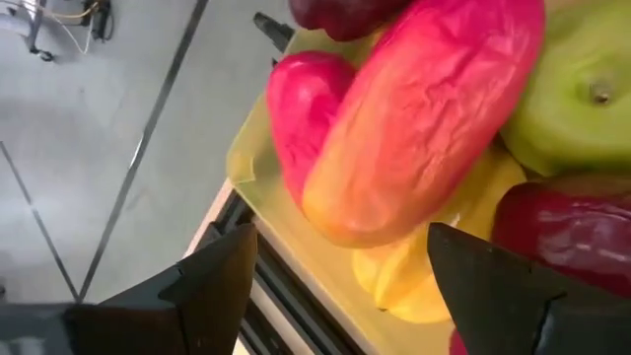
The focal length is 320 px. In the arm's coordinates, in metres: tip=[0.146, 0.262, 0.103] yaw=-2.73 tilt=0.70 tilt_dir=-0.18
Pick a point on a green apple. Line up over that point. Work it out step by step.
Green apple: at (582, 89)
Spot straight below the gripper: (363, 232)
Error right in the picture ≈ 0.068 m
Error up in the picture ≈ 0.051 m
Picture right, in the arm's axes = (cos(yaw), sin(yaw)) = (cos(-2.73), sin(-2.73)) = (-0.916, -0.400)
Picture up, in the arm's axes = (-sin(yaw), cos(yaw)) = (0.400, -0.916)
Move = error right * picture right + error up * picture up = 0.068 * (-0.916, -0.400) + 0.051 * (0.400, -0.916) = (-0.042, -0.074) m
Goal = tip + move = (0.146, 0.262) + (-0.042, -0.074) = (0.104, 0.188) m
Length of the move = sqrt((-0.042)^2 + (-0.074)^2) = 0.085 m
Lined up already (within 0.02 m)? 0.085 >= 0.02, so no
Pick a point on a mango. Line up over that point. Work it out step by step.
Mango: at (414, 118)
Spot straight below the gripper: (363, 232)
Error right in the picture ≈ 0.020 m
Error up in the picture ≈ 0.040 m
Picture right, in the arm's axes = (cos(yaw), sin(yaw)) = (cos(-2.73), sin(-2.73)) = (-0.916, -0.400)
Picture up, in the arm's axes = (-sin(yaw), cos(yaw)) = (0.400, -0.916)
Move = error right * picture right + error up * picture up = 0.020 * (-0.916, -0.400) + 0.040 * (0.400, -0.916) = (-0.002, -0.045) m
Goal = tip + move = (0.146, 0.262) + (-0.002, -0.045) = (0.144, 0.217) m
Length of the move = sqrt((-0.002)^2 + (-0.045)^2) = 0.045 m
Lined up already (within 0.02 m)? 0.045 >= 0.02, so no
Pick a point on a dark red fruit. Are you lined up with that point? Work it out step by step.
Dark red fruit: at (572, 232)
Spot straight below the gripper: (363, 232)
Error right in the picture ≈ 0.063 m
Error up in the picture ≈ 0.002 m
Picture right, in the arm's axes = (cos(yaw), sin(yaw)) = (cos(-2.73), sin(-2.73)) = (-0.916, -0.400)
Picture up, in the arm's axes = (-sin(yaw), cos(yaw)) = (0.400, -0.916)
Move = error right * picture right + error up * picture up = 0.063 * (-0.916, -0.400) + 0.002 * (0.400, -0.916) = (-0.057, -0.027) m
Goal = tip + move = (0.146, 0.262) + (-0.057, -0.027) = (0.089, 0.235) m
Length of the move = sqrt((-0.057)^2 + (-0.027)^2) = 0.063 m
Lined up (within 0.02 m)? 0.063 >= 0.02, so no
